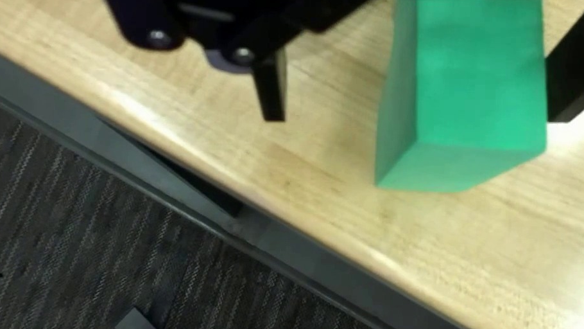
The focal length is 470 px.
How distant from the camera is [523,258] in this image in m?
0.223

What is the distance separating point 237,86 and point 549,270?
17.7 centimetres

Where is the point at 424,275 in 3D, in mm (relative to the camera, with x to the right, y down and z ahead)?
(63, 53, 223)

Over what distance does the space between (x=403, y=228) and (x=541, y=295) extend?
72mm

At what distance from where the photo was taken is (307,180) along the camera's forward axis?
230 mm

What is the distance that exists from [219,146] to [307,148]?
43 millimetres

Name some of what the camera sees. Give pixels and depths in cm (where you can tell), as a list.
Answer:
- long green arch block (480, 72)
- pale wooden table (311, 178): 23.0 cm

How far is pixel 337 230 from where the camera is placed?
0.742ft

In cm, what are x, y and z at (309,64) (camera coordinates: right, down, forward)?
(0.9, -5.1, 23.8)

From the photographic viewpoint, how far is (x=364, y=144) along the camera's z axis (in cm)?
23.2

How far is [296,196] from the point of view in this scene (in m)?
0.228

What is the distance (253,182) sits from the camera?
0.752 ft

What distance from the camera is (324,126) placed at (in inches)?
9.19

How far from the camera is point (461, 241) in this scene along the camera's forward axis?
0.225m

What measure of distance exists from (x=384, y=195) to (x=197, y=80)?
109 mm
